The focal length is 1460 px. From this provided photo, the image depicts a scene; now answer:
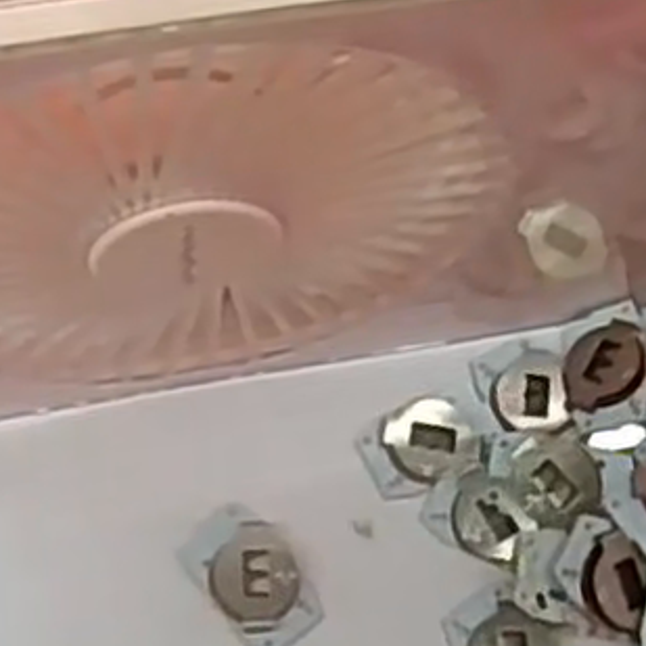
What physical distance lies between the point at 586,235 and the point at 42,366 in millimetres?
122

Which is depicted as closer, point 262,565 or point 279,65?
point 279,65

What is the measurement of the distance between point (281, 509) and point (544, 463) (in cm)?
5.6

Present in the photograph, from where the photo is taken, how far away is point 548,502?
1.004 ft

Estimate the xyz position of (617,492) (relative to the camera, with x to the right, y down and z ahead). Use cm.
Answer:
(6.1, 3.5, 30.4)

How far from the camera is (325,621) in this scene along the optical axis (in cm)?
30.3

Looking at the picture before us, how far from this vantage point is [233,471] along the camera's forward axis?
1.024ft

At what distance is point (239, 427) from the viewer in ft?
1.034

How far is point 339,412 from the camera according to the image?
1.043 ft

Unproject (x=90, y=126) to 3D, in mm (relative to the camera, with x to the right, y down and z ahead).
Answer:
(-40, -34, 248)

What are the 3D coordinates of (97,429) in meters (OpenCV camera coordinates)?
(-0.048, 0.023, 0.312)

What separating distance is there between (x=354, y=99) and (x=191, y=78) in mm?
30

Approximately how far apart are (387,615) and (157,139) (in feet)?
0.373

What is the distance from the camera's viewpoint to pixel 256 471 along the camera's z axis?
31.2cm

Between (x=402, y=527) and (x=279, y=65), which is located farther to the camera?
(x=402, y=527)

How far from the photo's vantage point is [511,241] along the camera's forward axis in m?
0.328

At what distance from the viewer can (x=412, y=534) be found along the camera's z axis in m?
0.310

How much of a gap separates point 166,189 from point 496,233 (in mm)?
100

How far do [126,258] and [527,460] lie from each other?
0.332ft

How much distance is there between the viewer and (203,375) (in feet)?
1.030

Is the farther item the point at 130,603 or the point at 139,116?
the point at 130,603
